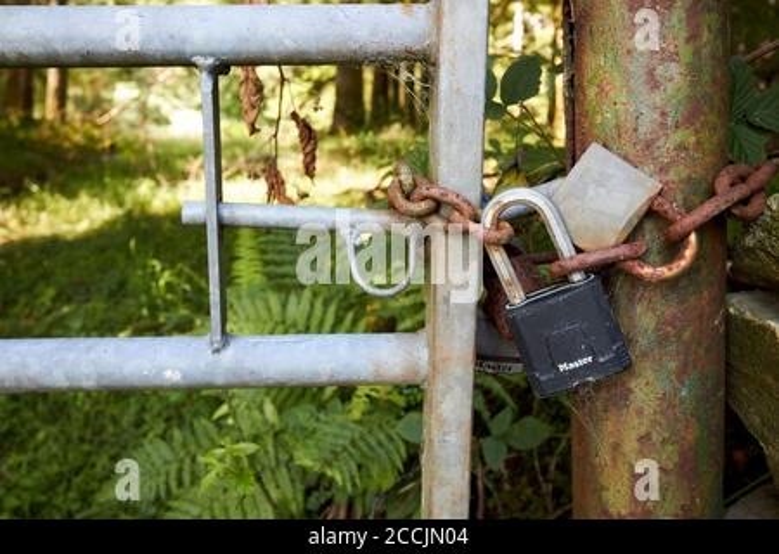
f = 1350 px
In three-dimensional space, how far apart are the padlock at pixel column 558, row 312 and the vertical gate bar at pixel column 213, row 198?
203 mm
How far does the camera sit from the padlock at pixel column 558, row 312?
761 mm
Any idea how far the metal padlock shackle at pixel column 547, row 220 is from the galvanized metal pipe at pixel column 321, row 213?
127 mm
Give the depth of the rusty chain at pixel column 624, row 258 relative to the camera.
756 mm
